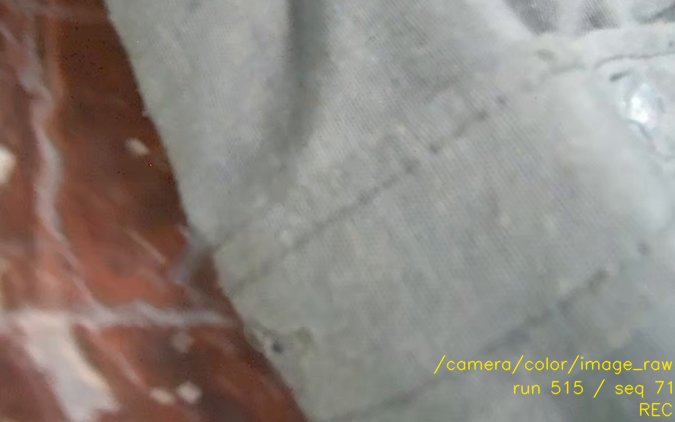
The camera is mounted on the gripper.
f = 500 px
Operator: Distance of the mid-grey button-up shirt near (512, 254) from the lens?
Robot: about 7.7 cm
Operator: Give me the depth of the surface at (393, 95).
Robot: about 7.9 cm
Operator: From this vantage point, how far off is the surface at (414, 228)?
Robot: about 7.9 cm
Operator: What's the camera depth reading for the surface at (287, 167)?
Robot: about 8.0 cm
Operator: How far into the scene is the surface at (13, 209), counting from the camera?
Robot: about 7.2 cm
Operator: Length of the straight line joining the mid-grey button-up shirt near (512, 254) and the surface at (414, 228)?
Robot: about 1.4 cm
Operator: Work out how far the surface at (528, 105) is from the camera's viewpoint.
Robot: about 8.0 cm
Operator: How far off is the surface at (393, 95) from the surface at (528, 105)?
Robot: about 2.0 cm
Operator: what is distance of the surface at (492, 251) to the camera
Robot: about 7.8 cm
